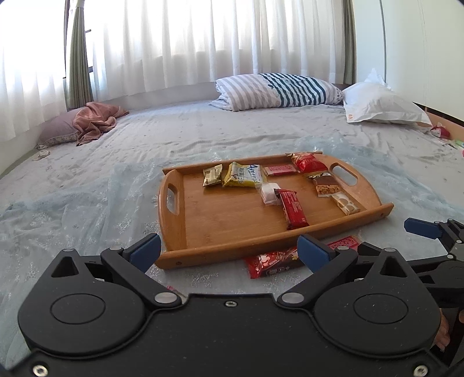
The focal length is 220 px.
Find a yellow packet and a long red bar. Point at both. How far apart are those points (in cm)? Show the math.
Yellow packet: pixel (245, 178), depth ≈ 40.3 cm
Long red bar: pixel (294, 207), depth ≈ 30.5 cm
Offset in the image plane ≈ 7.9 cm
Depth offset = 40.3 - 30.5 = 9.8 cm
Total distance = sqrt(offset in the image plane^2 + depth offset^2) = sqrt(7.9^2 + 9.8^2) = 12.6 cm
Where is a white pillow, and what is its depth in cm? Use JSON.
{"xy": [383, 106], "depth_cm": 85.9}
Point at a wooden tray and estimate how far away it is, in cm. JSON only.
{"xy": [220, 220], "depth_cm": 32.0}
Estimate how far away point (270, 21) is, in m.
1.395
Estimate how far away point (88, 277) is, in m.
0.061
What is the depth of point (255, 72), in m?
1.557
